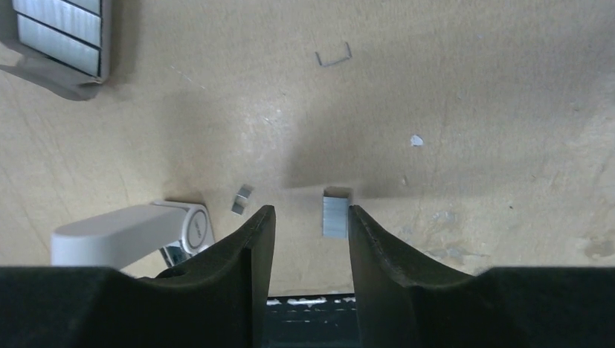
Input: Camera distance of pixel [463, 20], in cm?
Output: 11.3cm
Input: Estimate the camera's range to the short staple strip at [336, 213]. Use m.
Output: 0.164m
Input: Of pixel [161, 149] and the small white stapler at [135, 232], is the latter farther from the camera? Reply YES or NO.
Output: NO
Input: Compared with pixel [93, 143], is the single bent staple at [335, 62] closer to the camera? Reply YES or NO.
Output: YES
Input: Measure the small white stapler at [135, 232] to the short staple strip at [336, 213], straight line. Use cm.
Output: 9.0cm
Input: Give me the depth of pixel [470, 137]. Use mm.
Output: 134mm
